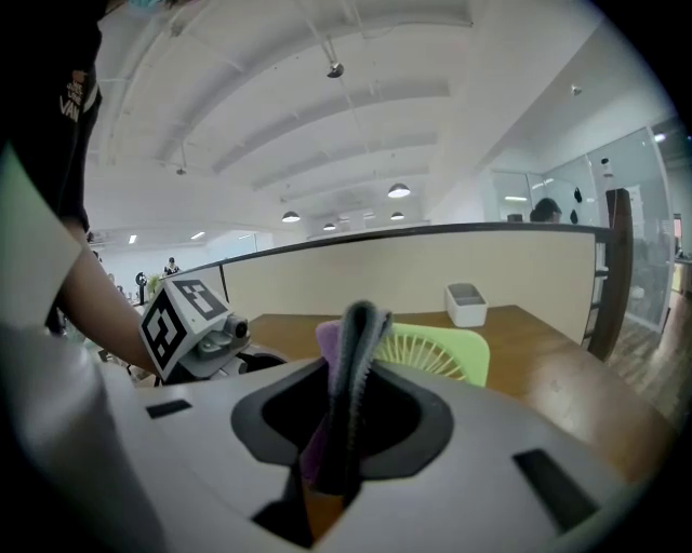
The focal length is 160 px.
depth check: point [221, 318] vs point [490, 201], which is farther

Point [490, 201]

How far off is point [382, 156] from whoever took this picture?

3.56 metres

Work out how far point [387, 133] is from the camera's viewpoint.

2.86 metres

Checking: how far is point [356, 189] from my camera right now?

4.72 metres

